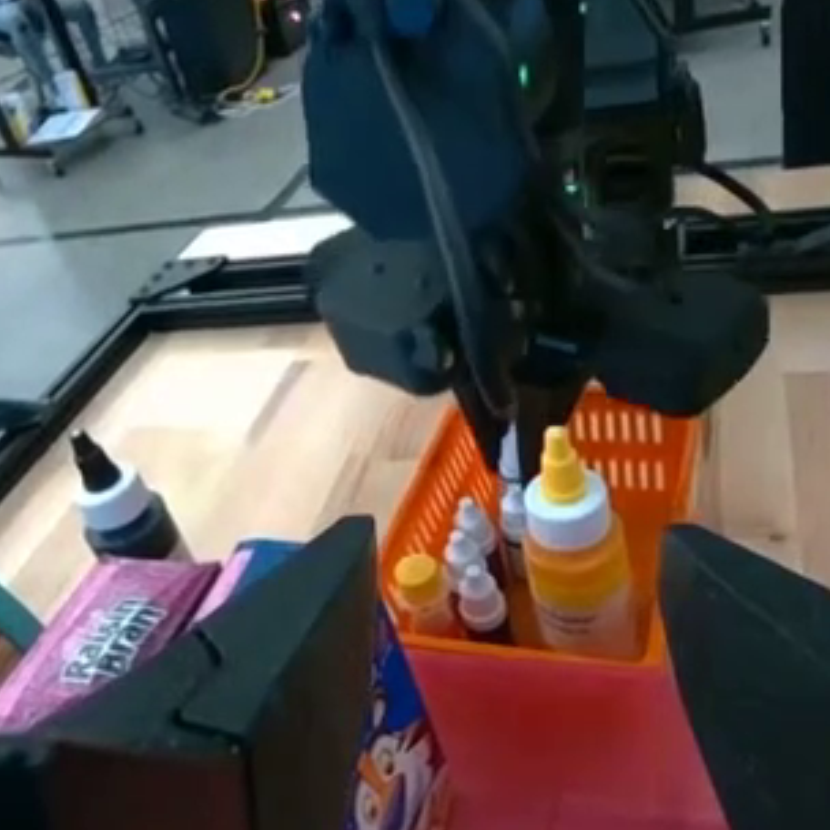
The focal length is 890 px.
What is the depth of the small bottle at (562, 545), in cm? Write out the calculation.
Real span ≈ 3.2 cm
Endpoints: (526, 552), (623, 536)
Span in the image = √((623 - 526)² + (552 - 536)²) = 98 px
Depth = focal length · real span / span in the image = 890 · 3.2 / 98 = 29.1 cm
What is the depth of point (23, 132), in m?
4.312
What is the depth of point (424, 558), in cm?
32.2
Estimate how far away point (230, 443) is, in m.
0.528
